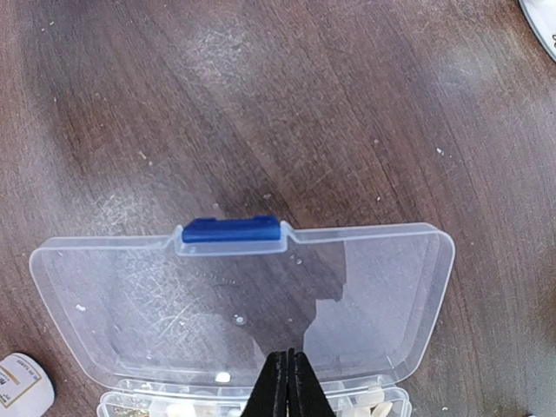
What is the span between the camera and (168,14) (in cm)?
9.6

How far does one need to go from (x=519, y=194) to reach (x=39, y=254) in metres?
0.221

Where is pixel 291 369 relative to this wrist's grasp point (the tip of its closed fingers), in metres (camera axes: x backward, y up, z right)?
(0.013, 0.005, 0.001)

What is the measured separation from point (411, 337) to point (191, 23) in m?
0.157

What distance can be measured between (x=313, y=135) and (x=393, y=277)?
6.1cm

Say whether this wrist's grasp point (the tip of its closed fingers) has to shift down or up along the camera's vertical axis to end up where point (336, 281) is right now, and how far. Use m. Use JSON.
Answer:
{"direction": "up", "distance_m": 0.027}

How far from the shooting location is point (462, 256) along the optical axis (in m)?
0.109

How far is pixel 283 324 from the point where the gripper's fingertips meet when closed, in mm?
16

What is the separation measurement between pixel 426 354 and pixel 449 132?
9.7cm

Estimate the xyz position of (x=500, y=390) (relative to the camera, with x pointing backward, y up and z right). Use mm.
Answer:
(-116, -108, 129)

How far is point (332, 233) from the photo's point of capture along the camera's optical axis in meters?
0.104

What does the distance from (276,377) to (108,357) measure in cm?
8.0

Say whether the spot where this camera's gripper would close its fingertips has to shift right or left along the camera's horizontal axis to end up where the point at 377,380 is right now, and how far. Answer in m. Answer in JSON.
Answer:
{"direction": "right", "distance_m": 0.039}

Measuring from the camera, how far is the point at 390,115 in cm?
10.4

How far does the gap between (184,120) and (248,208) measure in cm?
3.9

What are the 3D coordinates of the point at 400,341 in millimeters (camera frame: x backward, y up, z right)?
(-108, -57, 49)

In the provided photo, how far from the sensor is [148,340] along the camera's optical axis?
101 mm

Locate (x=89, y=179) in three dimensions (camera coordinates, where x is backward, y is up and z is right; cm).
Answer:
(-9.8, 1.0, -7.5)

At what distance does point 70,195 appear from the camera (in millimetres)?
97

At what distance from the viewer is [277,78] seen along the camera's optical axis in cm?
10.1

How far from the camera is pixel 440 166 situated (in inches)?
4.18

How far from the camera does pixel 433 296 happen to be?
0.108m
